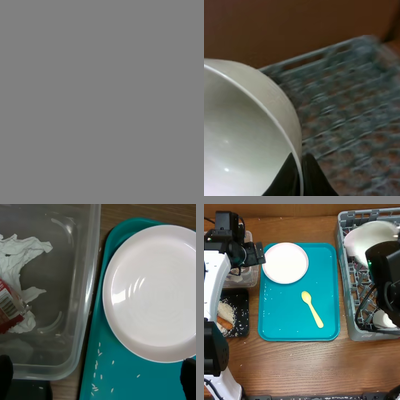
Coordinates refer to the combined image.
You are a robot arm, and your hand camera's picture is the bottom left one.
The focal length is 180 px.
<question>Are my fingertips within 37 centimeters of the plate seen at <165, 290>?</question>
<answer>Yes.</answer>
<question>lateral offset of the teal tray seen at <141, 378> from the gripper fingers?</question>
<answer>Right by 6.5 centimeters.</answer>
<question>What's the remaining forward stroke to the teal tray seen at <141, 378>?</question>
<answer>11.3 centimeters.</answer>
